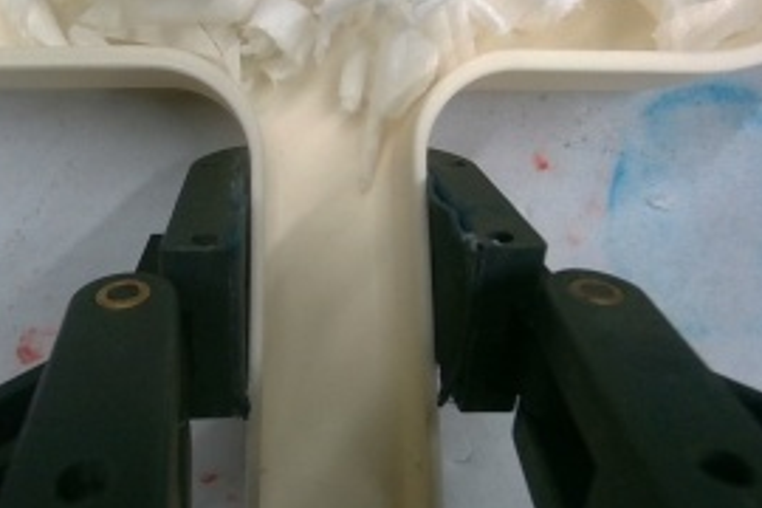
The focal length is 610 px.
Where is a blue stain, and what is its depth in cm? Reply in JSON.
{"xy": [718, 230], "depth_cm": 11.9}
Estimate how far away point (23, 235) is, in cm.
10.8
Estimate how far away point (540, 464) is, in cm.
7.5
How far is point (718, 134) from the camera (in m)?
0.119
